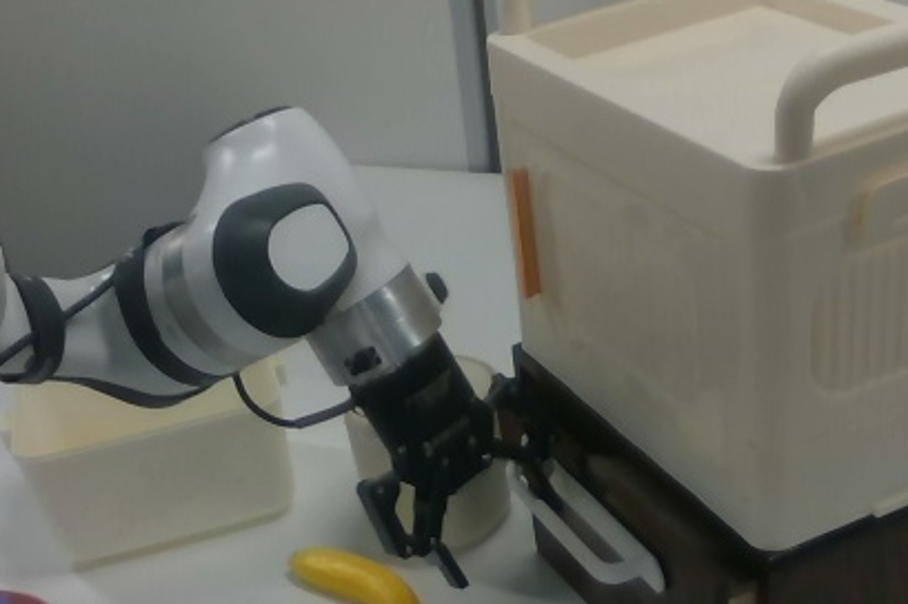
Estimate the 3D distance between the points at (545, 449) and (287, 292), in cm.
26.4
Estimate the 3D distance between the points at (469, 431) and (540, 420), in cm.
6.0
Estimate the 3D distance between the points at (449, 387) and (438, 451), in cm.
5.1
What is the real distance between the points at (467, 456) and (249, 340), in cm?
20.5
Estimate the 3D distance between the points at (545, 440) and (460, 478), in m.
0.072
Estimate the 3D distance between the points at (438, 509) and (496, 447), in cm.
6.2
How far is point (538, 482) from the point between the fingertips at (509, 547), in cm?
5.1
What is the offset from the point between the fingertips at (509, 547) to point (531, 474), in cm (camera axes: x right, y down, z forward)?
1.6, -5.3, 0.2
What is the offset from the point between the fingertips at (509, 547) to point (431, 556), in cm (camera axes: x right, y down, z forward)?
-5.6, 0.4, -3.4
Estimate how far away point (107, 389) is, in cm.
86.2
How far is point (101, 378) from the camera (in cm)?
84.7
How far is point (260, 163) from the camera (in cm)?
83.1
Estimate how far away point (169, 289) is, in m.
0.800
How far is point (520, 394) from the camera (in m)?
0.961
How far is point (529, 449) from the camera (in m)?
0.966
